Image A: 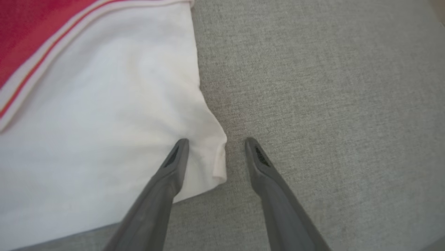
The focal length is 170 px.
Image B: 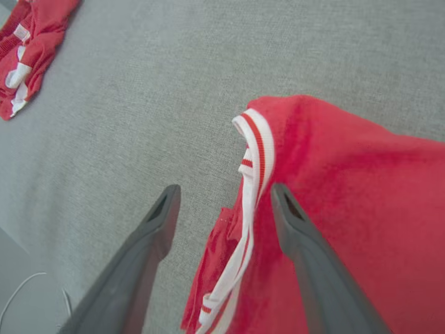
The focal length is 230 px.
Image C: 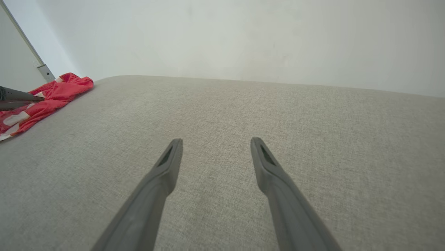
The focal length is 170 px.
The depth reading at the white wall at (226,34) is 18.4 in.
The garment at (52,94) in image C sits 13.6 in from the camera.
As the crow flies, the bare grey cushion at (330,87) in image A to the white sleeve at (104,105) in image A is 5.4 in.
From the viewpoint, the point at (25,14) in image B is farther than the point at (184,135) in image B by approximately 7.7 in.
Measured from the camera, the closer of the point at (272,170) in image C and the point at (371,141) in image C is the point at (272,170) in image C.
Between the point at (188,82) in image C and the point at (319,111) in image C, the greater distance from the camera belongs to the point at (188,82) in image C.
